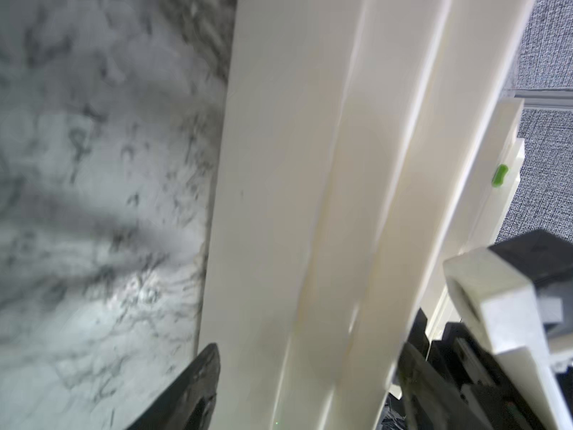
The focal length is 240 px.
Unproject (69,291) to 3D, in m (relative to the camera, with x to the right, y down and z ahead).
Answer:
(-0.080, 0.027, 0.094)

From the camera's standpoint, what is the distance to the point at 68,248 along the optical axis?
0.09 metres

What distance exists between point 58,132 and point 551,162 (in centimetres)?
94.8

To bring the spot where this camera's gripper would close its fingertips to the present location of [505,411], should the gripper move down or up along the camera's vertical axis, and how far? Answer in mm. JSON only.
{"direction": "down", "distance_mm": 35}

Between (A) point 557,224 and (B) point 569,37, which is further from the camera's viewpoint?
(A) point 557,224

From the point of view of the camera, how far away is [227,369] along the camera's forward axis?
0.12m

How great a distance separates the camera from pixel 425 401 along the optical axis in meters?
0.07

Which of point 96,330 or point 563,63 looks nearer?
point 96,330

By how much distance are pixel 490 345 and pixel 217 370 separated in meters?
0.10

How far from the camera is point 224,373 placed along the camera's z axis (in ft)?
0.40

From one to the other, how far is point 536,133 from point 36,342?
98.2cm

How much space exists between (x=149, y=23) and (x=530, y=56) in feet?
2.57

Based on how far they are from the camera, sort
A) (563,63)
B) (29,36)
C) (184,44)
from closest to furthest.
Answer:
(29,36)
(184,44)
(563,63)

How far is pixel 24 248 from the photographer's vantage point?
0.08m

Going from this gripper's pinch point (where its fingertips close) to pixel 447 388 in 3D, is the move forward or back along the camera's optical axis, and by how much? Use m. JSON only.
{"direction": "back", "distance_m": 0.025}

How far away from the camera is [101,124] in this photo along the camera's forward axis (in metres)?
0.09

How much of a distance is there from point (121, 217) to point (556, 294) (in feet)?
0.51

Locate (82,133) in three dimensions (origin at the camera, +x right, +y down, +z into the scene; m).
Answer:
(-0.066, -0.025, 0.084)

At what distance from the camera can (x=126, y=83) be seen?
0.284 ft

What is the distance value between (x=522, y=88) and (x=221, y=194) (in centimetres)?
88.0

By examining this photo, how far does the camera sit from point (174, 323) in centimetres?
12.8

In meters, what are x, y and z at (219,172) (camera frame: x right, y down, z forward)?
(-0.029, -0.018, 0.110)

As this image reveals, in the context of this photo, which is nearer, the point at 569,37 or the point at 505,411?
the point at 505,411

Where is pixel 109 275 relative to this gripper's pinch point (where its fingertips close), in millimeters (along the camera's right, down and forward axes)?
(-78, -29, 7)

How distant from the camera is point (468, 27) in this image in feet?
0.18

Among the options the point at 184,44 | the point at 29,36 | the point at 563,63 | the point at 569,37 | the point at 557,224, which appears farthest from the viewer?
the point at 557,224

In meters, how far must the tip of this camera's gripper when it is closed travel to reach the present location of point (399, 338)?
0.04
